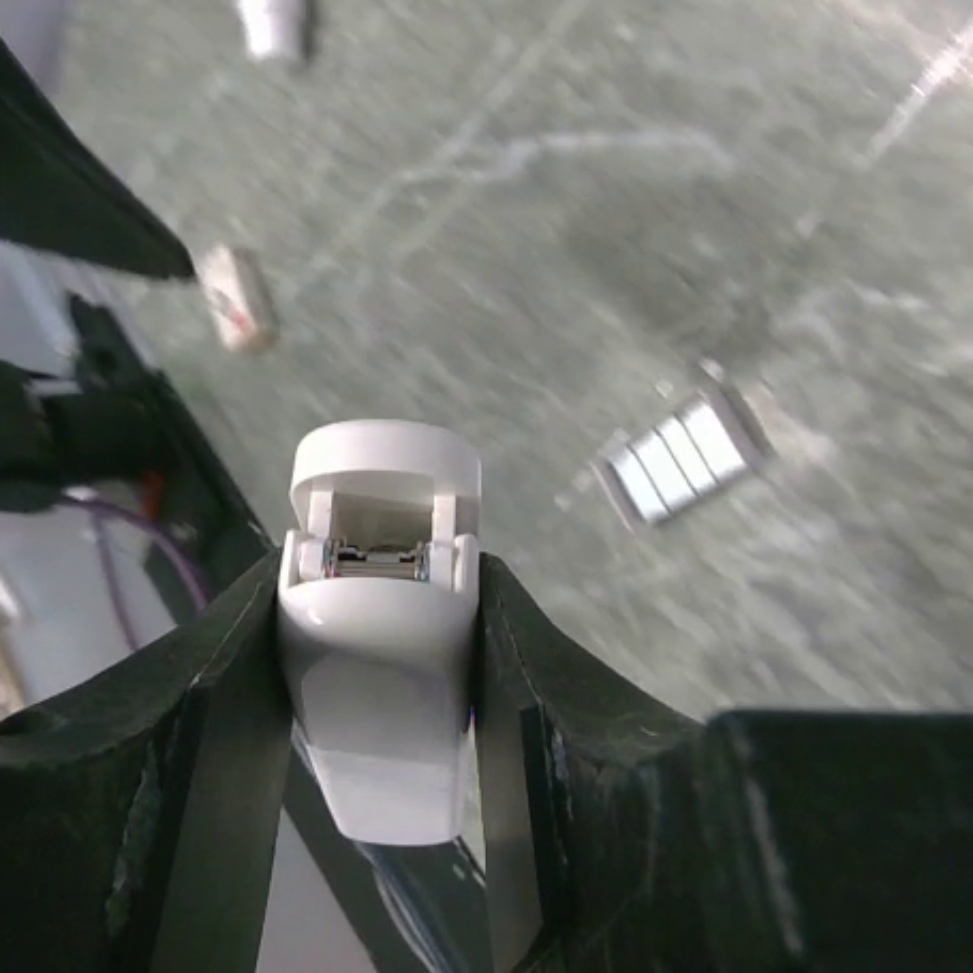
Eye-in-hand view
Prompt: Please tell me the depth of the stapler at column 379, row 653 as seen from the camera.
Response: Estimated at 11.2 cm.

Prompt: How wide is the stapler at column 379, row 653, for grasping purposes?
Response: Around 2.7 cm across.

